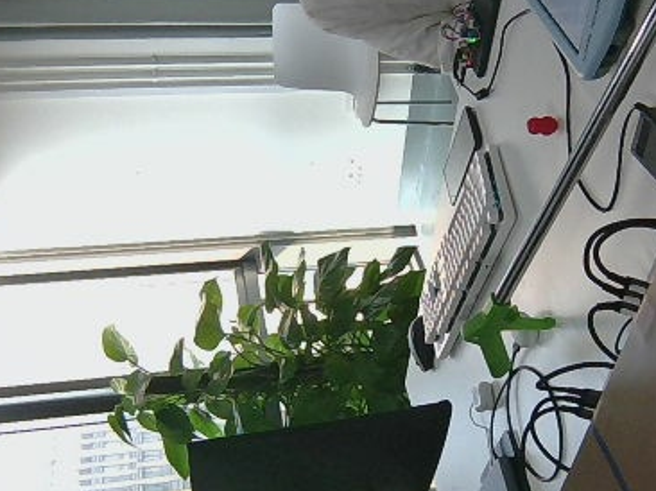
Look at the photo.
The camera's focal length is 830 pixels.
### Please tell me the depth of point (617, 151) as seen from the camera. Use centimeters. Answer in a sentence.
Along the camera's viewing axis, point (617, 151) is 83.3 centimeters out.

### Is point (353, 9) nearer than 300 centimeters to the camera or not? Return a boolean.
True

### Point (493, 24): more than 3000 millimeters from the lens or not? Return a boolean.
False

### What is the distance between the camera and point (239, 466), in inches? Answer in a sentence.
Point (239, 466) is at a depth of 38.6 inches.

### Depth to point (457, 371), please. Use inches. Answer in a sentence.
From the lens, point (457, 371) is about 55.4 inches away.

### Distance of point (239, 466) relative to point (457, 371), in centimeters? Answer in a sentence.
The distance of point (457, 371) from point (239, 466) is about 54.0 centimeters.

